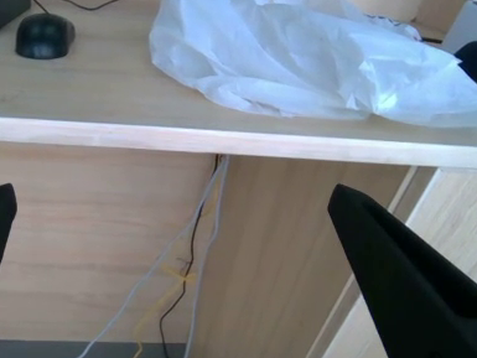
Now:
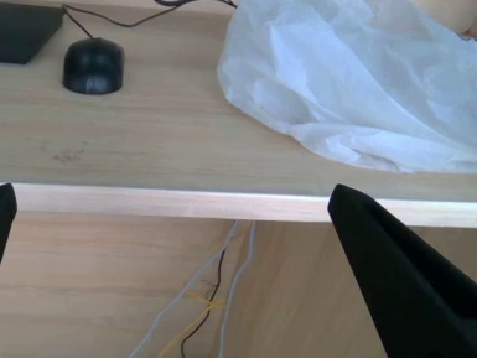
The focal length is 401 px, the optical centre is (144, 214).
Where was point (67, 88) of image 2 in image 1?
[19, 54]
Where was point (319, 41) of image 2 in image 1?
[216, 9]
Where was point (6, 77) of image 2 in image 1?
out of view
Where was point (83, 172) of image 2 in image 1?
[13, 110]
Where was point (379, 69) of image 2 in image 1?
[259, 30]
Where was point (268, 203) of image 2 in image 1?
[160, 134]
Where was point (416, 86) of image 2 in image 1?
[283, 41]
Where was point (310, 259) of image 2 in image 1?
[259, 226]
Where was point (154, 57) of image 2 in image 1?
[104, 34]
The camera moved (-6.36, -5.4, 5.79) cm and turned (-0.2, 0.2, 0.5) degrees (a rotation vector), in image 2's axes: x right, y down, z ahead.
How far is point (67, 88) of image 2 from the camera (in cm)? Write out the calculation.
In image 1: (19, 54)
Lens distortion: small
Corrected for the turn = (19, 54) rotated by (0.2, -0.2, -0.5) degrees = (16, 53)
Disparity in x = 16 - 67 = -51 px
Pixels from centre = 16 - 144 = -128 px
Depth = (focal length · move right - pixels from centre · move ahead) / disparity = (401 · (-6.36) - (-128) · 5.79) / (-51) = (-2550.36 - (-741.12)) / (-51) = -1809.24 / (-51) = 35.5 cm
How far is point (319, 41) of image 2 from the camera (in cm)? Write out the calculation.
In image 1: (216, 9)
Lens distortion: small
Corrected for the turn = (216, 9) rotated by (0.2, -0.2, -0.5) degrees = (213, 7)
Disparity in x = 213 - 319 = -106 px
Pixels from centre = 213 - 144 = 69 px
Depth = (focal length · move right - pixels from centre · move ahead) / disparity = (401 · (-6.36) - 69 · 5.79) / (-106) = (-2550.36 - 399.51) / (-106) = -2949.87 / (-106) = 27.8 cm
